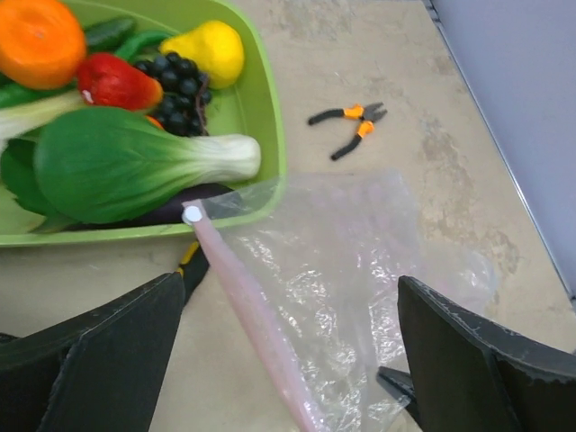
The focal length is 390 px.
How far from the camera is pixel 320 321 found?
15.25 inches

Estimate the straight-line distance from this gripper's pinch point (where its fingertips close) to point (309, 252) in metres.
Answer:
0.285

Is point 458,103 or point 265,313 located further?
point 458,103

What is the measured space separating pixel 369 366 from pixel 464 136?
477 millimetres

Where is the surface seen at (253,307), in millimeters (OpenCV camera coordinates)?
(-27, 73, 311)

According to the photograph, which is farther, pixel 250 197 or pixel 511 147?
pixel 511 147

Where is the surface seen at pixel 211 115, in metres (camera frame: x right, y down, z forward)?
(-0.093, -0.123, 0.482)

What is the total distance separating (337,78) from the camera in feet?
1.951

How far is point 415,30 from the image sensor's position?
2.344 feet

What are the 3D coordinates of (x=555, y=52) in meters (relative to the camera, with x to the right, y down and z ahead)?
(0.461, -0.281, 0.639)

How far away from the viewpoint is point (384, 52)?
0.659m

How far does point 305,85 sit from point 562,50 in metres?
0.453

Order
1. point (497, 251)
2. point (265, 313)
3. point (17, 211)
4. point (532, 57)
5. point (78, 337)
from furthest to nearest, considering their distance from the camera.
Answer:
point (532, 57)
point (497, 251)
point (17, 211)
point (265, 313)
point (78, 337)

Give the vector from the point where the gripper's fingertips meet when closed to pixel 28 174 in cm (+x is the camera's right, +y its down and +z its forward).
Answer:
(-19.2, -5.6, 14.7)

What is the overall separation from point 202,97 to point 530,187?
64.8 cm

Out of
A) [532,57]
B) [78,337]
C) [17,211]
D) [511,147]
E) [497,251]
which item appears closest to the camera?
[78,337]

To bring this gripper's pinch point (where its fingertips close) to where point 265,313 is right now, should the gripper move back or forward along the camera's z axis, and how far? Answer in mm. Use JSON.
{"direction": "forward", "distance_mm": 162}

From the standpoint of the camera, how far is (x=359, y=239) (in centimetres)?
48.8

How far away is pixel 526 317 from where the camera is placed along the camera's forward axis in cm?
60.2

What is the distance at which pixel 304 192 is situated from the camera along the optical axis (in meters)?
0.484

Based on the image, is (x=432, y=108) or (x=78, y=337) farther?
(x=432, y=108)

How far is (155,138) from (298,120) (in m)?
0.252

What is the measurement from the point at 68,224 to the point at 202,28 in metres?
0.261

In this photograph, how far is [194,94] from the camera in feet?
1.399

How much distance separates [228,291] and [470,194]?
1.576 feet

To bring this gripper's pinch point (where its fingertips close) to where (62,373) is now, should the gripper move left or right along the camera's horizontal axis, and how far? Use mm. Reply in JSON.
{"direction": "left", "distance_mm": 44}

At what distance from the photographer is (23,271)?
365mm
